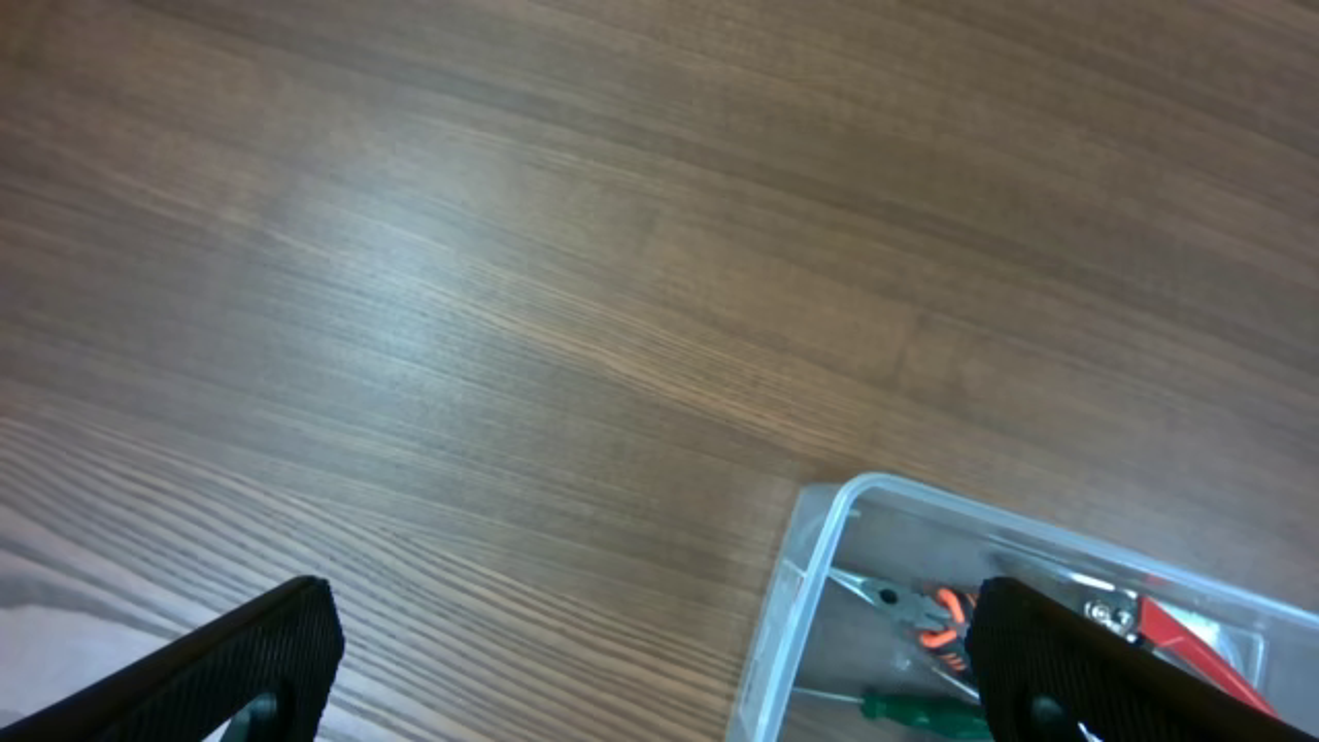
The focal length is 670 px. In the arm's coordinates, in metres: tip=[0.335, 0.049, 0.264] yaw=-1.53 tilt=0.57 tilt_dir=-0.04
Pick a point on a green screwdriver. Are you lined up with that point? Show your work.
Green screwdriver: at (887, 707)
Spot straight below the gripper: (633, 490)
Error right in the image ~ 0.139 m
Error up in the image ~ -0.116 m
Image right, in the arm's axes = (cos(yaw), sin(yaw)) = (cos(-1.53), sin(-1.53)) = (0.041, -0.999)
Image up, in the arm's axes = (-sin(yaw), cos(yaw)) = (0.999, 0.041)
Move = error right * image right + error up * image up = 0.139 * (0.041, -0.999) + (-0.116) * (0.999, 0.041) = (-0.110, -0.144) m
Goal = tip + move = (0.335, 0.049) + (-0.110, -0.144) = (0.225, -0.095) m
Length of the move = sqrt((-0.110)**2 + (-0.144)**2) = 0.181 m
Lined up (within 0.02 m)? 0.181 >= 0.02, so no
